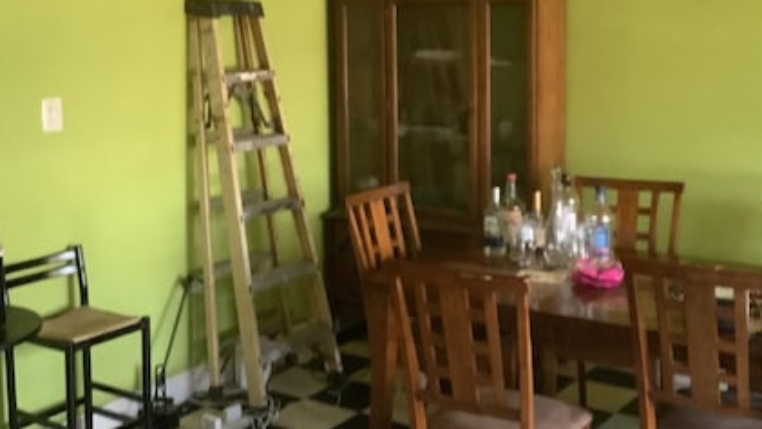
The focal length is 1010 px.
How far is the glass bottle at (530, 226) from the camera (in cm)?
349.8
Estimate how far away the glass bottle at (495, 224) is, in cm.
361.7
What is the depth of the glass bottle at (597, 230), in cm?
334.4
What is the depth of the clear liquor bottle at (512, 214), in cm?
356.2
